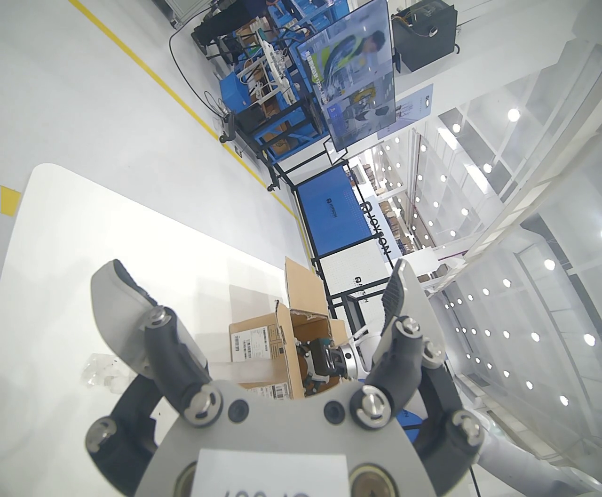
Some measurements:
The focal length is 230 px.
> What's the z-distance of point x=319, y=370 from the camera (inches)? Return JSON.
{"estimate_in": 17.1}
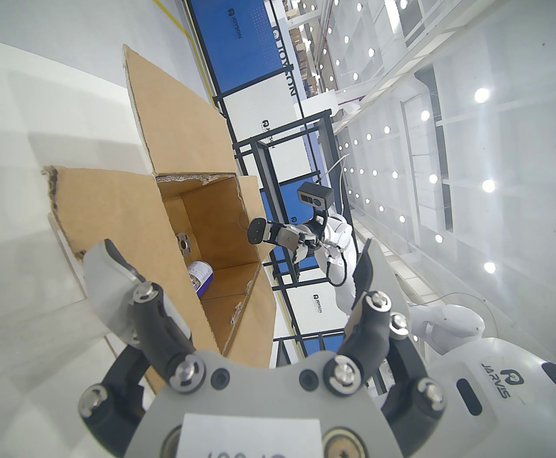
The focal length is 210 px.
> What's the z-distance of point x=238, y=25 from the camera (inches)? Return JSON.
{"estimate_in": 101.6}
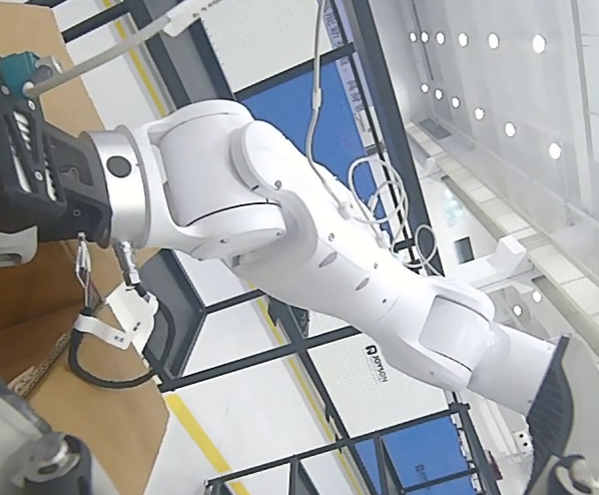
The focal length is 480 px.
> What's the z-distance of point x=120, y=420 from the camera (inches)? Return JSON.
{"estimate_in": 13.4}
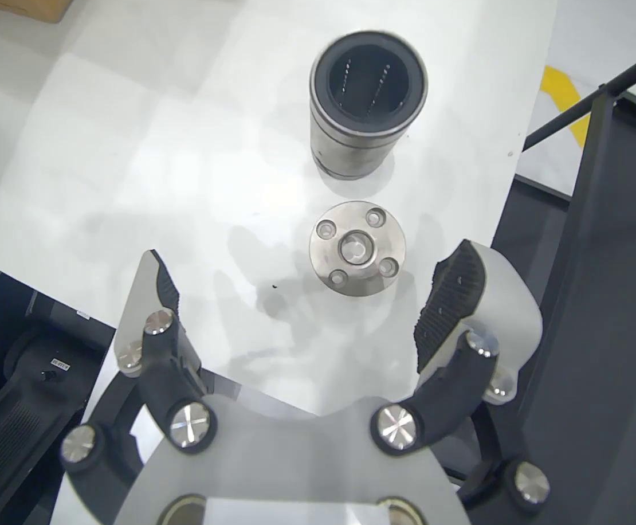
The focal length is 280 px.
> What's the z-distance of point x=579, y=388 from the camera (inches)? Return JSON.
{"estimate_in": 14.0}
